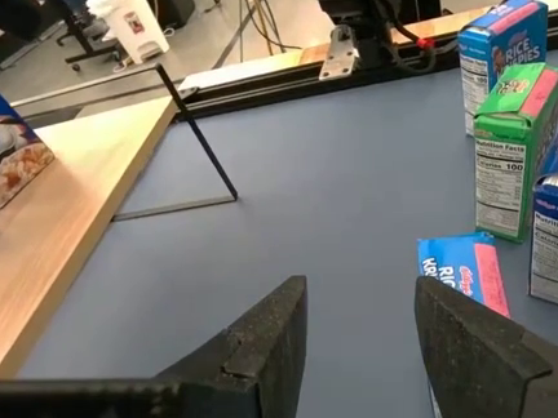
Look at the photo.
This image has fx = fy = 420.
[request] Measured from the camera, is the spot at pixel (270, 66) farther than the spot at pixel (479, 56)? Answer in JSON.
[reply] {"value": true}
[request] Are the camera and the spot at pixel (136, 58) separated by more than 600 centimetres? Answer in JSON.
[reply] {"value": false}
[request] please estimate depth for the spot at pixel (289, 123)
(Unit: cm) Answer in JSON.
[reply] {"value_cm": 60}
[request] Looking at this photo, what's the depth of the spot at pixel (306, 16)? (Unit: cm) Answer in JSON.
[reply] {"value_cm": 318}
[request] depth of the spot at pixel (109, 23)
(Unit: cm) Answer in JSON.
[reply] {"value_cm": 360}
